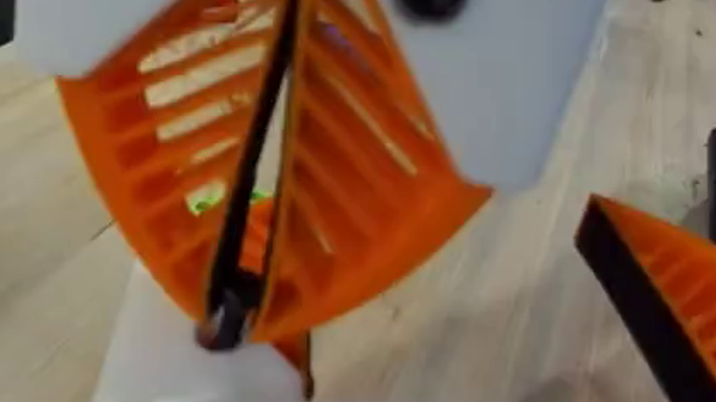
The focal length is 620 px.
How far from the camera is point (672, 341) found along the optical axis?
135 millimetres

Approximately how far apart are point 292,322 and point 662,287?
84 millimetres

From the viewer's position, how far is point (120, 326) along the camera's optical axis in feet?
0.42

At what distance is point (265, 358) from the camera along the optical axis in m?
0.15

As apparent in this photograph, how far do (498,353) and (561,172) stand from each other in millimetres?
199

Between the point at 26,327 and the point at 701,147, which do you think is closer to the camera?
the point at 26,327

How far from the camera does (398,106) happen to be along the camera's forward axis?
119 millimetres

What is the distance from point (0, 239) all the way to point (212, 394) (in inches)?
14.81

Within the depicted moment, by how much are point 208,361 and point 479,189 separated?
0.247 ft

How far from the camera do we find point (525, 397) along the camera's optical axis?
0.34 m

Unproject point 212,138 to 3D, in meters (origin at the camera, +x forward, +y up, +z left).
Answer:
(0.123, 0.013, 0.030)

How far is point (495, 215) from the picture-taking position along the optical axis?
0.46 m

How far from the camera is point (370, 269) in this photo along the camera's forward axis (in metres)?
0.13

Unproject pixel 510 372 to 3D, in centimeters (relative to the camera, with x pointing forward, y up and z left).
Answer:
(35.6, -9.4, -8.3)

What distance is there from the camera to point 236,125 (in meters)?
0.12

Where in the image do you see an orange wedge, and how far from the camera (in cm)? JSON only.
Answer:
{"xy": [684, 322], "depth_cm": 13.3}

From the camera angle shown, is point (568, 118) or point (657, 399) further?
point (568, 118)

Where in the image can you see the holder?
(173, 372)

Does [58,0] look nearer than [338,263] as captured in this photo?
Yes
